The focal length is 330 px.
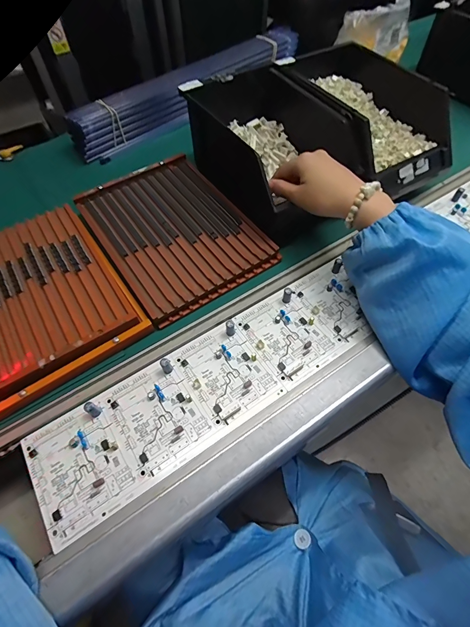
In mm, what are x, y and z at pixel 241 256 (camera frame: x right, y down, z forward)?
(8, -73, 415)

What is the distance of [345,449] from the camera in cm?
104.0

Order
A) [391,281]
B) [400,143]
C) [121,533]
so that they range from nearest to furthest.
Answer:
[121,533] → [391,281] → [400,143]

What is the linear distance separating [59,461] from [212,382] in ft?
0.55

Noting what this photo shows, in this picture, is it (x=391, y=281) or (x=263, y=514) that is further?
(x=263, y=514)

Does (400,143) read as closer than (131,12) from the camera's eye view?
Yes

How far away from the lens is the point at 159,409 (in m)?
0.34

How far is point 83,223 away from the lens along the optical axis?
449 mm

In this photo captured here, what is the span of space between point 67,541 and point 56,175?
1.872 feet

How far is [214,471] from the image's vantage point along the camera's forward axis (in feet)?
0.98

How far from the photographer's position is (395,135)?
498 mm

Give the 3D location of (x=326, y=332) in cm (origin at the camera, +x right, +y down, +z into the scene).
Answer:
(11.0, 2.3, 39.2)

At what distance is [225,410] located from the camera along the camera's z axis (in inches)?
13.40

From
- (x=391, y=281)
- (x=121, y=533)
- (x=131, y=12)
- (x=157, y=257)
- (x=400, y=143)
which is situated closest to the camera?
(x=121, y=533)

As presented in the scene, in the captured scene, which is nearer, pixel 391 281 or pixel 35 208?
pixel 391 281

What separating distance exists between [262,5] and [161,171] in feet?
2.90

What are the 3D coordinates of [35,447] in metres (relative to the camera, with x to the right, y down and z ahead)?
(-0.201, 0.134, 0.327)

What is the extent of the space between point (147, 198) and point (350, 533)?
0.51 meters

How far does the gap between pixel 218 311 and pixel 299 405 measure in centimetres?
14.8

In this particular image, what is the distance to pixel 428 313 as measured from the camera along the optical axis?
322 millimetres

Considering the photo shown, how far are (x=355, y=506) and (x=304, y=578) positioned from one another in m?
0.10

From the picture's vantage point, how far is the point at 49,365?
0.33 m

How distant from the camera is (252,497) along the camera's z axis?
0.47 m
